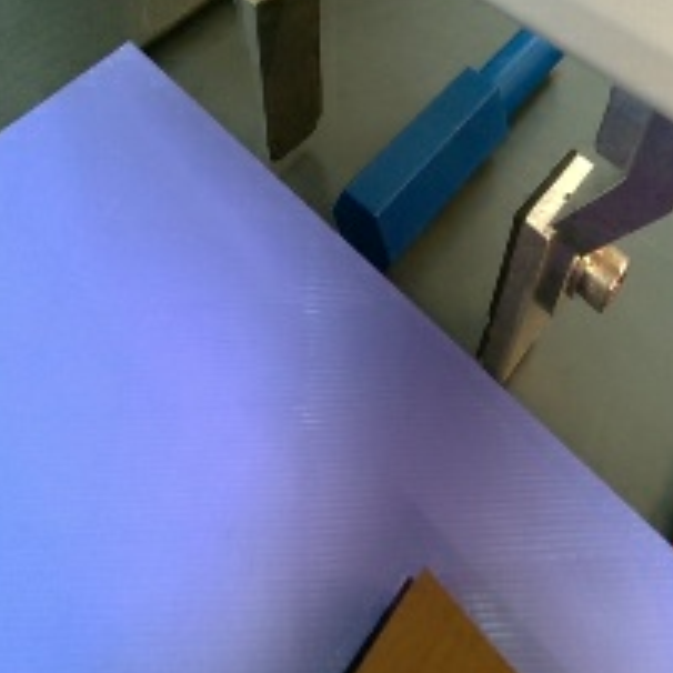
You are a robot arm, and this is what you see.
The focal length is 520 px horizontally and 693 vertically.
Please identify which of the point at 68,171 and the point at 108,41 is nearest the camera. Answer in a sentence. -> Looking at the point at 68,171 and the point at 108,41, the camera sits closer to the point at 68,171.
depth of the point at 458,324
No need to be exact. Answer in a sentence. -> Seen from the camera, the point at 458,324 lies at a depth of 14 cm.
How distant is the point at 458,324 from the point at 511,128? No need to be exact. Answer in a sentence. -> The distance from the point at 511,128 to the point at 458,324 is 7 cm.
